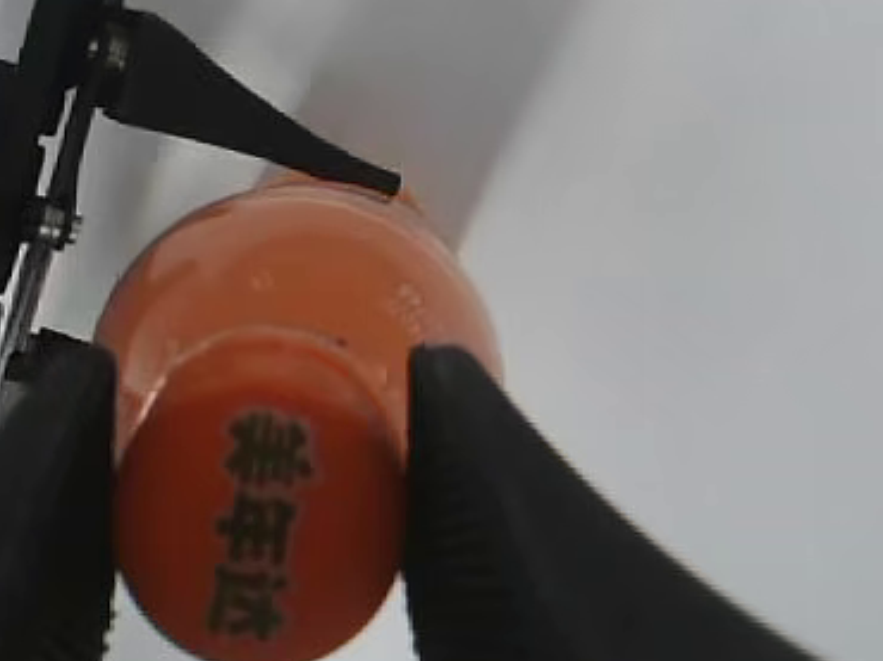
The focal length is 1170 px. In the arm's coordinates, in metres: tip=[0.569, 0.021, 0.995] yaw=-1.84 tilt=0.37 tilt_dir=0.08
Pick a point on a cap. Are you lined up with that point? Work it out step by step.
Cap: pixel (261, 514)
Going straight down, the gripper lands at: (266, 440)
Gap right in the picture ≈ 0.001 m
Gap up in the picture ≈ -0.003 m
Picture right, in the arm's axes = (cos(yaw), sin(yaw)) = (cos(-1.84), sin(-1.84)) = (-0.266, -0.964)
Picture up, in the arm's axes = (-sin(yaw), cos(yaw)) = (0.964, -0.266)
Move = gap right × picture right + gap up × picture up = 0.001 × (-0.266, -0.964) + (-0.003) × (0.964, -0.266) = (-0.003, 0.000) m
Target = tip + move = (0.569, 0.021) + (-0.003, 0.000) = (0.566, 0.021) m
Distance to move = √((-0.003)² + 0.000²) = 0.003 m
Lined up (within 0.02 m)? 0.003 < 0.02, so yes
